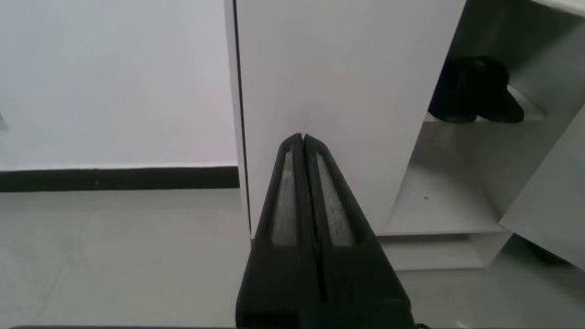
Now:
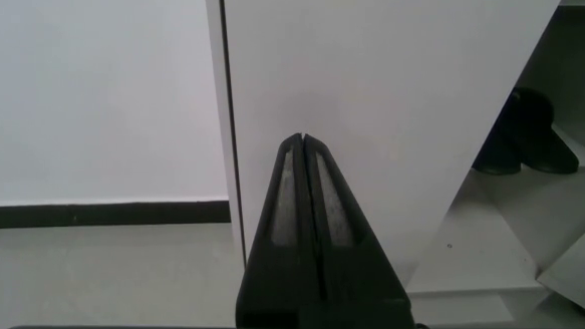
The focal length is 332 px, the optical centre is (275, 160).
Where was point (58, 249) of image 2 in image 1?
[82, 208]
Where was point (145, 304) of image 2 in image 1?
[161, 252]
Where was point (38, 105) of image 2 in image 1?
[71, 75]
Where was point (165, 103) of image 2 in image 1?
[180, 74]
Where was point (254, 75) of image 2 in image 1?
[259, 24]
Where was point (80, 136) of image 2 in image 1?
[105, 104]
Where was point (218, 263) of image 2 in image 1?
[224, 220]
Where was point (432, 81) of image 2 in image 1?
[391, 31]
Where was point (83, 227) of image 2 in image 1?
[103, 191]
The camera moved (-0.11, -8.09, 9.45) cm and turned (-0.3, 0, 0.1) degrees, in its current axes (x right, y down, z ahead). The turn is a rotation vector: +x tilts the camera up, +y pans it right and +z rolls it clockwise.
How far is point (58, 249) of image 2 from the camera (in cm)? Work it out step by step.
In image 1: (82, 208)
Lens distortion: small
Without the rotation = (82, 208) rotated by (0.3, 0, -0.1) degrees = (82, 207)
Parallax in y = 207 - 249 = -42 px
Pixels from centre = 207 - 160 = 47 px
Depth = (focal length · move down - pixels from centre · move ahead) / parallax = (332 · (-8.09) - 47 · 9.45) / (-42) = (-2685.88 - 444.15) / (-42) = -3130.03 / (-42) = 74.5 cm
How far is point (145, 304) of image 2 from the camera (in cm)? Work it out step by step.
In image 1: (161, 252)
Lens distortion: small
Without the rotation = (161, 252) rotated by (0.3, 0, -0.1) degrees = (161, 250)
Parallax in y = 250 - 304 = -54 px
Pixels from centre = 250 - 160 = 90 px
Depth = (focal length · move down - pixels from centre · move ahead) / parallax = (332 · (-8.09) - 90 · 9.45) / (-54) = (-2685.88 - 850.5) / (-54) = -3536.38 / (-54) = 65.5 cm
